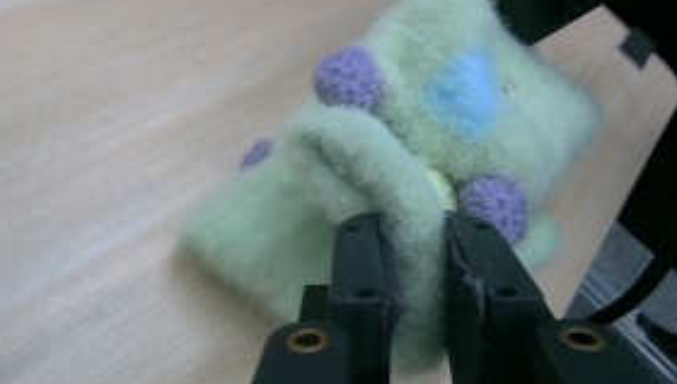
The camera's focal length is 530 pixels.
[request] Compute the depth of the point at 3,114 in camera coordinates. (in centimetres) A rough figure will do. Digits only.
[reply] 14
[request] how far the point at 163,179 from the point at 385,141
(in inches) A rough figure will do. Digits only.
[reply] 3
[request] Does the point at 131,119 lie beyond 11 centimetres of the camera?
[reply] yes
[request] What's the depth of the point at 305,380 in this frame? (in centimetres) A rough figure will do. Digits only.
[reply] 6
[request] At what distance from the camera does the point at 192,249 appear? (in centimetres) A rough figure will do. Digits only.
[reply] 14
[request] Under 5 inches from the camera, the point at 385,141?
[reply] yes
